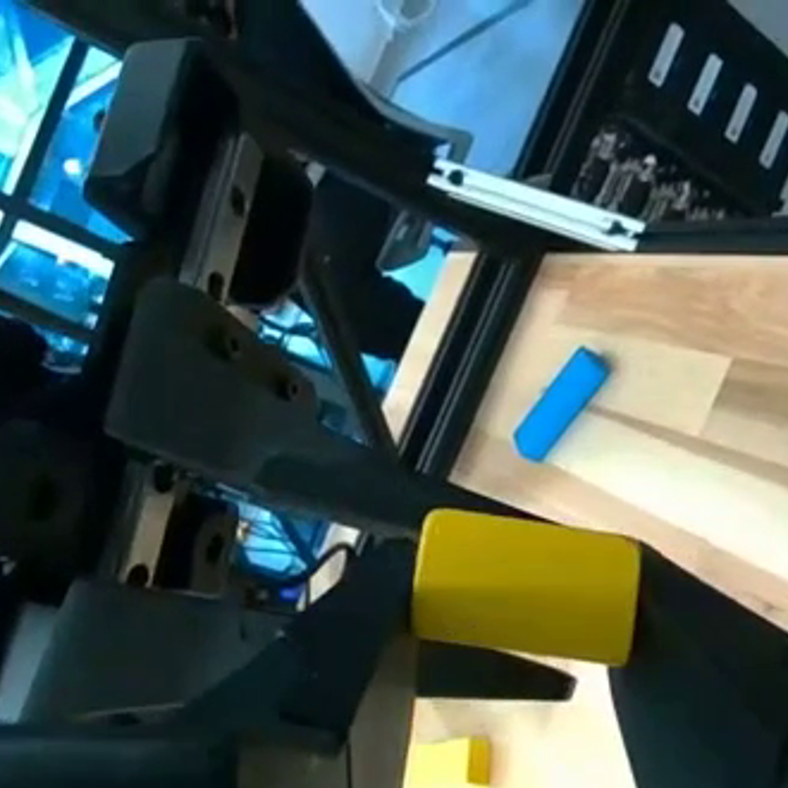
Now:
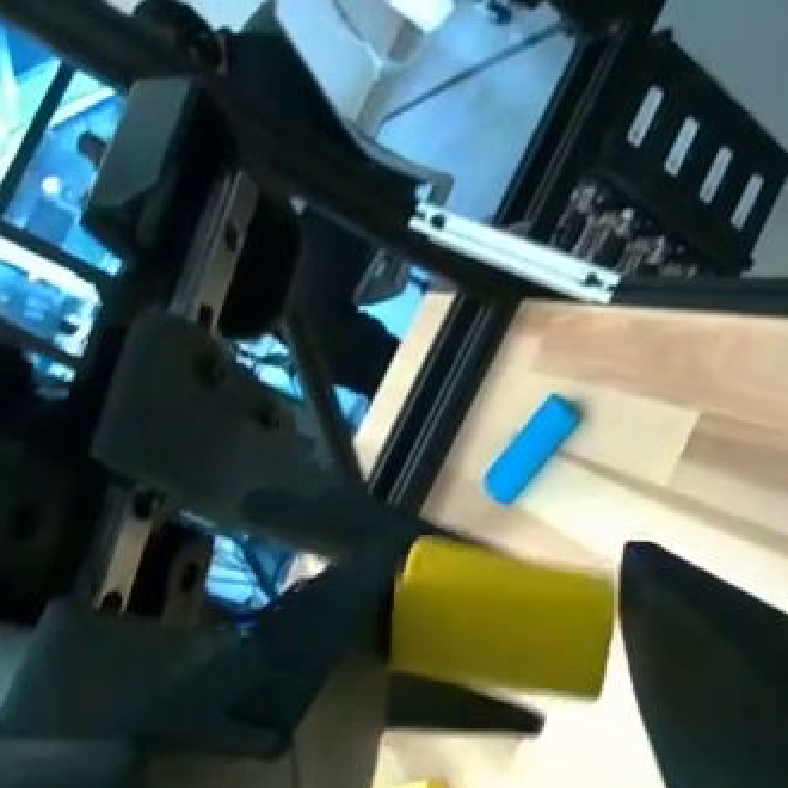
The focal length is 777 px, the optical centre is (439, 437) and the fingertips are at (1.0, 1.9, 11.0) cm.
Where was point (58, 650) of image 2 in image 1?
[85, 629]
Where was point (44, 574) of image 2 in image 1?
[68, 552]
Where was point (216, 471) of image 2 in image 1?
[234, 443]
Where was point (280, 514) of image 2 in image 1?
[300, 485]
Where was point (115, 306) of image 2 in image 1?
[123, 278]
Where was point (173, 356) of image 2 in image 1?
[183, 327]
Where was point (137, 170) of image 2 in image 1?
[136, 137]
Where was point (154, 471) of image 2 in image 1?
[170, 445]
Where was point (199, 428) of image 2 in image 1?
[214, 400]
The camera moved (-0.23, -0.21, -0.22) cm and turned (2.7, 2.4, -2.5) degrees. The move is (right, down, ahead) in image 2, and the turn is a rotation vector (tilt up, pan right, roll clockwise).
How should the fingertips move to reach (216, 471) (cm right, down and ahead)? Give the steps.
Match in image 1: (234, 443)
Lens distortion: small
Without the rotation = (234, 443) rotated by (-2.7, -2.4, 2.5) degrees = (198, 470)
Parallax in x = 198 - 216 = -18 px
Pixels from centre = 198 - 439 = -241 px
Depth = (focal length * move right - pixels from centre * move ahead) / parallax = (777 * (-0.23) - (-241) * (-0.22)) / (-18) = (-178.71 - 53.02) / (-18) = -231.73 / (-18) = 12.9 cm
Right of the camera = (x - centre x) * depth / focal length = (216 - 439) * 12.9 / 777 = -3.7 cm
Down from the camera = (y - centre y) * depth / focal length = (471 - 437) * 12.9 / 777 = 0.6 cm
Offset = (right, down, depth) - fingertips = (-3.7, 0.6, 12.9) - (1.0, 1.9, 11.0) = (-4.7, -1.3, 1.9) cm
If I closed now, would that point be between the fingertips? no
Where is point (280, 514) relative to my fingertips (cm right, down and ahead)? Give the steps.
Match in image 1: (300, 485)
Lens distortion: small
Without the rotation = (300, 485) rotated by (-2.7, -2.4, 2.5) degrees = (263, 516)
Parallax in x = 263 - 280 = -17 px
Pixels from centre = 263 - 439 = -176 px
Depth = (focal length * move right - pixels from centre * move ahead) / parallax = (777 * (-0.23) - (-176) * (-0.22)) / (-17) = (-178.71 - 38.72) / (-17) = -217.43 / (-17) = 12.8 cm
Right of the camera = (x - centre x) * depth / focal length = (280 - 439) * 12.8 / 777 = -2.6 cm
Down from the camera = (y - centre y) * depth / focal length = (514 - 437) * 12.8 / 777 = 1.3 cm
Offset = (right, down, depth) - fingertips = (-2.6, 1.3, 12.8) - (1.0, 1.9, 11.0) = (-3.6, -0.6, 1.8) cm
If I closed now, would that point be between the fingertips? no
